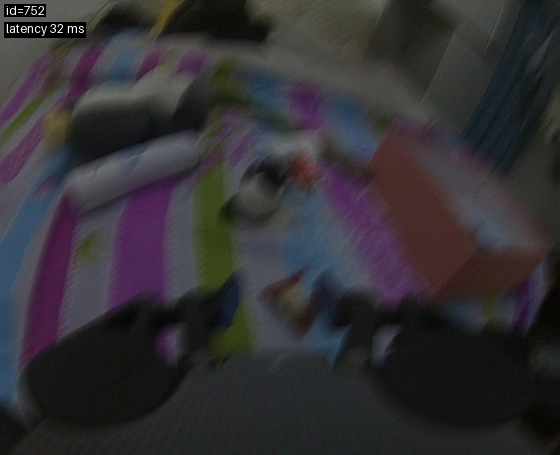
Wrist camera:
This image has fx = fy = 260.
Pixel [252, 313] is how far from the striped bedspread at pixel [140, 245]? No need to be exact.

146mm

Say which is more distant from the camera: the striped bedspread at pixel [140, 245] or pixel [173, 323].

the striped bedspread at pixel [140, 245]

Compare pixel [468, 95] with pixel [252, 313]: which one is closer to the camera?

pixel [252, 313]

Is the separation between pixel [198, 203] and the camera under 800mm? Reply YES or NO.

YES

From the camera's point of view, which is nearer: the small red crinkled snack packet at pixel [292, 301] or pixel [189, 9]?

the small red crinkled snack packet at pixel [292, 301]

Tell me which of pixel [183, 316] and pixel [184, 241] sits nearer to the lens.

pixel [183, 316]

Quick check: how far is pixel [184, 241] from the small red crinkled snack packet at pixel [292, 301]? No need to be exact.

139mm

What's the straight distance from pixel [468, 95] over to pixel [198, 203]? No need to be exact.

2501mm

